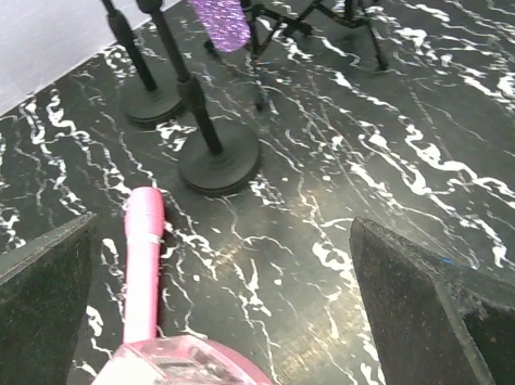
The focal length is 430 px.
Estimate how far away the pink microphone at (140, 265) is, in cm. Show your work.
Actual size ≈ 3.6 cm
Edges: (126, 265), (159, 265)
Size in pixels = 159 - 126 = 33 px
Depth = focal length × actual size / size in pixels = 430 × 3.6 / 33 = 46.9 cm
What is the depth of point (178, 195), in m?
0.53
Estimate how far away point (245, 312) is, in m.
0.44
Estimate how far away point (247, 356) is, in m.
0.42
